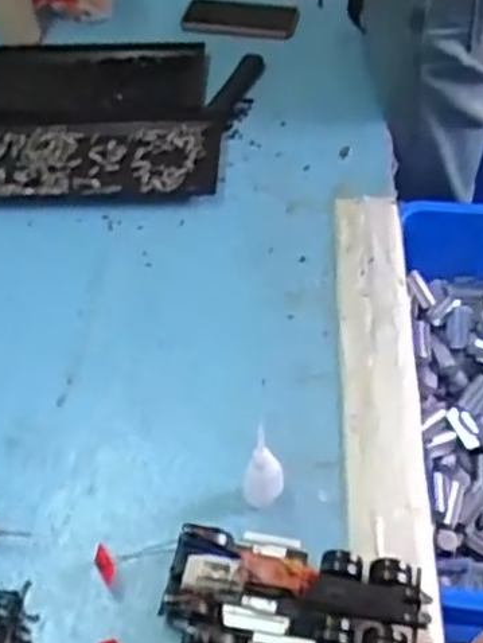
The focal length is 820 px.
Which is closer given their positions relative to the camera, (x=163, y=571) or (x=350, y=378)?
(x=163, y=571)

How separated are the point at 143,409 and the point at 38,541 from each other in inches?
5.73

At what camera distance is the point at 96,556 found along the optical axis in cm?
66.4

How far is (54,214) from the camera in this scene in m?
0.93

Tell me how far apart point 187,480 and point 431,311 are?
39.2cm

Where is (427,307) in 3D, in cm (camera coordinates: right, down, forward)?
(21.9, -1.7, 97.2)

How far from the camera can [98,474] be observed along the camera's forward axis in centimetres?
72.0

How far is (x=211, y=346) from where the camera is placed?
2.635 feet

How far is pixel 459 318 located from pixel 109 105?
504 millimetres

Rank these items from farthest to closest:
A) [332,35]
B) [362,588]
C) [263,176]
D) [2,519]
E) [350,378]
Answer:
[332,35] → [263,176] → [350,378] → [2,519] → [362,588]

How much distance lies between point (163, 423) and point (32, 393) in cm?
13.3

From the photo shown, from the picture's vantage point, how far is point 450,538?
0.86 m

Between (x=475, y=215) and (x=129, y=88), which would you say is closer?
(x=475, y=215)

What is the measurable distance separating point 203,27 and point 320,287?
19.76 inches

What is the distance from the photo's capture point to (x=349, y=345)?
0.79 m

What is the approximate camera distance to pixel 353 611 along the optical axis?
601 mm

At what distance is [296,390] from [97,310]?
0.23 meters

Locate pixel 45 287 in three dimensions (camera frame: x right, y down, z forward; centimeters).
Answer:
(-20.4, -3.6, 85.9)

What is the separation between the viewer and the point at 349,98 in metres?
1.02

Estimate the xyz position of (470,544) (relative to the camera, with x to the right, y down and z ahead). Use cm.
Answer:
(23.7, 23.1, 85.8)

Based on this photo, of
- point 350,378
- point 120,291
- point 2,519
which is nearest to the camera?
point 2,519

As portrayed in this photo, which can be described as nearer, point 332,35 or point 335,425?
point 335,425

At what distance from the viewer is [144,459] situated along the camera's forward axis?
2.375 ft
